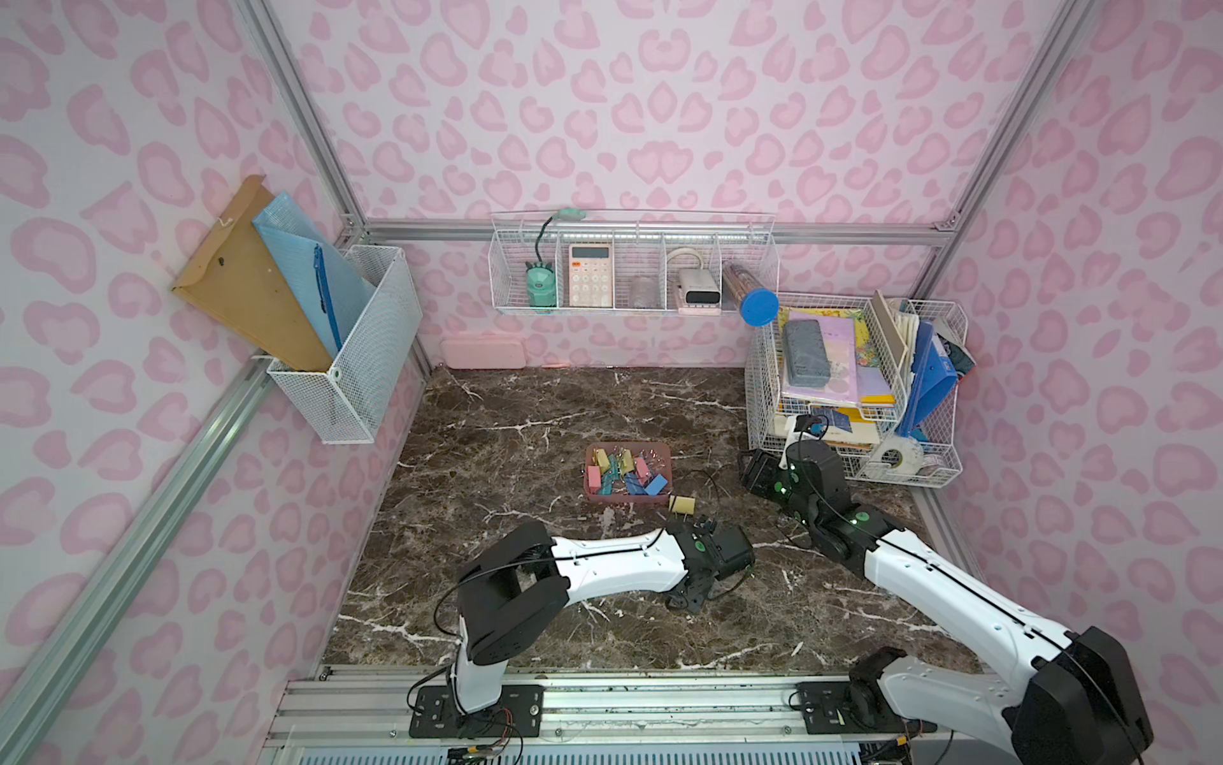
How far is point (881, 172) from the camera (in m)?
0.903
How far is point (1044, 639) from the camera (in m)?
0.429
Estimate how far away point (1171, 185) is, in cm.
61.8
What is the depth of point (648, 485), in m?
0.983
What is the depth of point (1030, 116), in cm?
78.8
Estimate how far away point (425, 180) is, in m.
0.904
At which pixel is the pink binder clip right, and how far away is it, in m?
(644, 476), 0.973 m
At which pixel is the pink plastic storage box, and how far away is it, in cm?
(590, 496), 98.5 cm
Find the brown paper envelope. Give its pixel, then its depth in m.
(239, 287), 0.711 m
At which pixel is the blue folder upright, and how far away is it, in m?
(934, 373), 0.924 m
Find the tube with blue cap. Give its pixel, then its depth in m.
(759, 307), 0.847 m
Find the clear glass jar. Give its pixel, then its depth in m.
(643, 289), 0.983 m
